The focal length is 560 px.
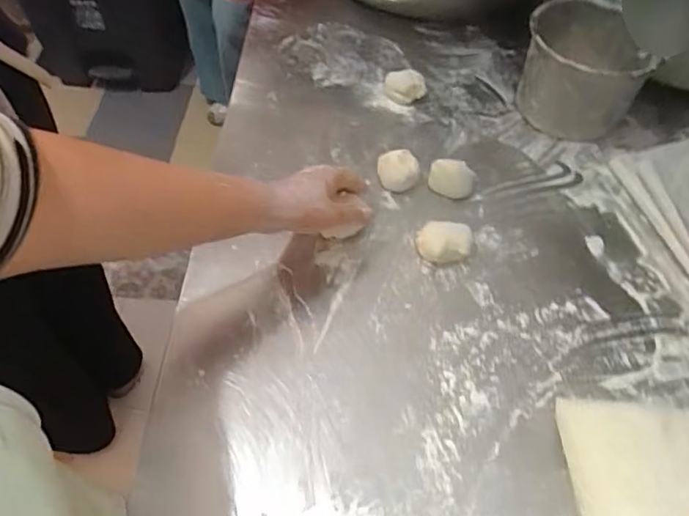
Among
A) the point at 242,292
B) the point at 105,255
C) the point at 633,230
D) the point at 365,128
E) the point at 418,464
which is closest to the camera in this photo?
the point at 105,255

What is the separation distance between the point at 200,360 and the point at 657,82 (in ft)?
2.13

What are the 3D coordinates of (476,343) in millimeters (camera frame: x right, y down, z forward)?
(125, 80, 532)

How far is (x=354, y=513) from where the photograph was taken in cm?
44.1

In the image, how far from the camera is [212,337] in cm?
53.3

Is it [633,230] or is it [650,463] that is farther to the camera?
[633,230]

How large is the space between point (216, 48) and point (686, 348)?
4.604ft

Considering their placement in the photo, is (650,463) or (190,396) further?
(190,396)

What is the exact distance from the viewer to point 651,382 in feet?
1.69

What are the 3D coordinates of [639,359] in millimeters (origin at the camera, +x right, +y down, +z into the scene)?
(277, 95, 530)

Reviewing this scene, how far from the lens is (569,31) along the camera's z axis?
0.72 m

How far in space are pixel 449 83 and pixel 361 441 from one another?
1.613 feet

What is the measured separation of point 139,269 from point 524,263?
3.691 feet

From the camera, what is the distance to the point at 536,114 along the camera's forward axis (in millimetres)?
711

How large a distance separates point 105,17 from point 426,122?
134.0cm

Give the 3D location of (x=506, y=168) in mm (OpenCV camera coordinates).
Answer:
(192, -106, 668)

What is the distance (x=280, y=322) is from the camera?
540mm

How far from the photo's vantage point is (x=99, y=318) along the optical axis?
1173mm

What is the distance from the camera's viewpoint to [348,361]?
518 millimetres

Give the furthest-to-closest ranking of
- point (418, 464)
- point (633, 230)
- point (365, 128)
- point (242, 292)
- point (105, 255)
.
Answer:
point (365, 128)
point (633, 230)
point (242, 292)
point (418, 464)
point (105, 255)

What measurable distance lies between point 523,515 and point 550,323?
182 mm

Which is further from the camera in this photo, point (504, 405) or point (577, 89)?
point (577, 89)

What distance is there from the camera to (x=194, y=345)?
528 millimetres
